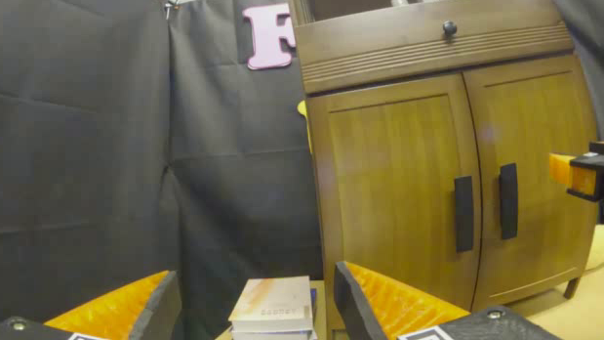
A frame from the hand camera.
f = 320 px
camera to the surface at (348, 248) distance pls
23.9 inches
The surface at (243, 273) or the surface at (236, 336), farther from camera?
the surface at (243, 273)
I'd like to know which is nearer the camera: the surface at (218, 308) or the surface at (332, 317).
the surface at (332, 317)
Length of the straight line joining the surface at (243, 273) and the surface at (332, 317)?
30.5 inches
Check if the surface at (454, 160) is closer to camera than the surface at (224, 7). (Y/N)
Y
